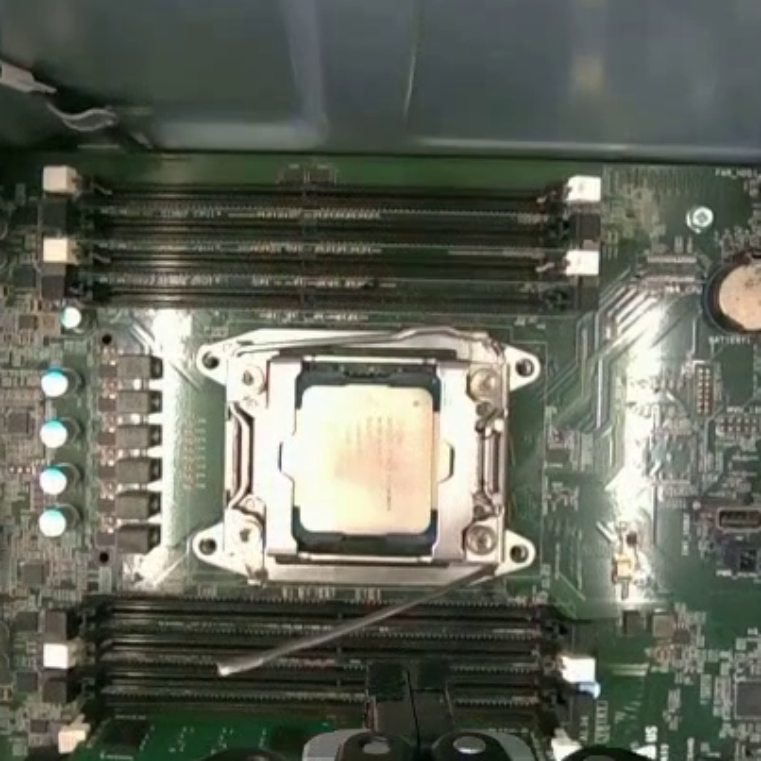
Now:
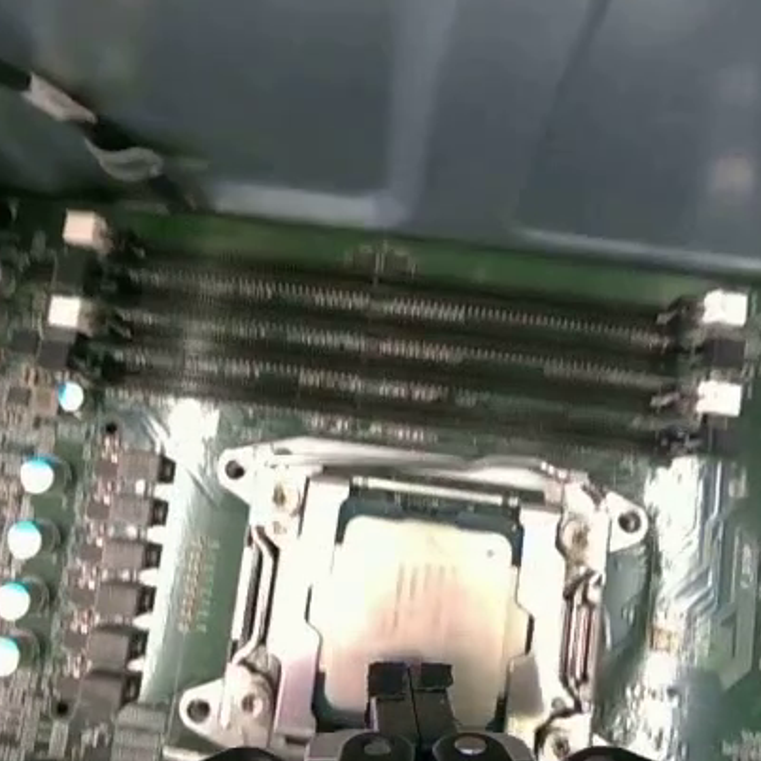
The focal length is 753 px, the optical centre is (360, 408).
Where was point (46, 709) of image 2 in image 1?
[91, 558]
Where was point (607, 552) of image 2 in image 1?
[507, 392]
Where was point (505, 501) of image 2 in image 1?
[425, 361]
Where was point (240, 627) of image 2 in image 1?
[231, 481]
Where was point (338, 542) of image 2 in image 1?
[298, 408]
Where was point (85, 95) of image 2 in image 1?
[43, 68]
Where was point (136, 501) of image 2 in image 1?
[136, 394]
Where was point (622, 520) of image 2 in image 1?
[518, 366]
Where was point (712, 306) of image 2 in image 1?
[574, 188]
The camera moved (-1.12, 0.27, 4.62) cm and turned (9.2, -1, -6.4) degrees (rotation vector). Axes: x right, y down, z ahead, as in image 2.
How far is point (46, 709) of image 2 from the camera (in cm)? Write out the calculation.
Match in image 1: (91, 558)
Lens distortion: small
Corrected for the turn = (91, 558) rotated by (-9.2, 1, 6.4) degrees = (72, 655)
Shift in y = 655 - 709 = -54 px
Pixels from centre = 655 - 408 = 247 px
Depth = (focal length * move down - pixels from centre * move ahead) / shift = (753 * 0.27 - 247 * 4.62) / (-54) = (203.31 - 1141.14) / (-54) = -937.83 / (-54) = 17.4 cm
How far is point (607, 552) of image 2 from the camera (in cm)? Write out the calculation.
Match in image 1: (507, 392)
Lens distortion: small
Corrected for the turn = (507, 392) rotated by (-9.2, 1, 6.4) degrees = (516, 531)
Shift in x = 516 - 607 = -91 px
Pixels from centre = 516 - 360 = 156 px
Depth = (focal length * move right - pixels from centre * move ahead) / shift = (753 * (-1.12) - 156 * 4.62) / (-91) = (-843.36 - 720.72) / (-91) = -1564.08 / (-91) = 17.2 cm
